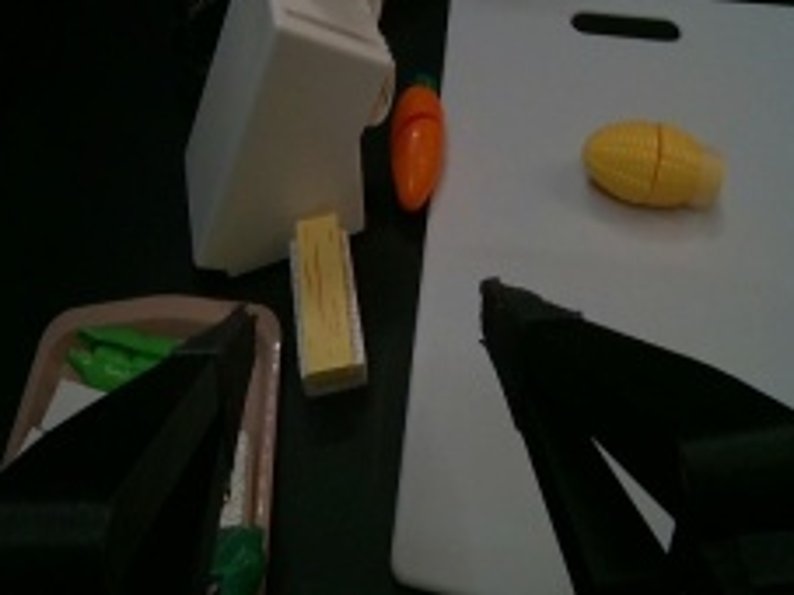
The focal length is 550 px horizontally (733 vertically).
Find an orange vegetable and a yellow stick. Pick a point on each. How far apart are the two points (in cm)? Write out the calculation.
Orange vegetable: at (417, 141), depth ≈ 35.0 cm
Yellow stick: at (327, 299), depth ≈ 30.1 cm
Gap in the image plane ≈ 9.0 cm
Depth gap = 35.0 - 30.1 = 4.9 cm
Total distance = √(gap in the image plane² + depth gap²) = √(9.0² + 4.9²) = 10.2 cm
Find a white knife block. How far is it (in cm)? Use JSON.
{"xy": [274, 96], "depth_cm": 26.6}
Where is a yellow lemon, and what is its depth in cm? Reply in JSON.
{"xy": [648, 162], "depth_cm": 32.4}
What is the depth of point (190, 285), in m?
0.347
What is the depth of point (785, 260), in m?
0.327
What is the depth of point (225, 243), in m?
0.320
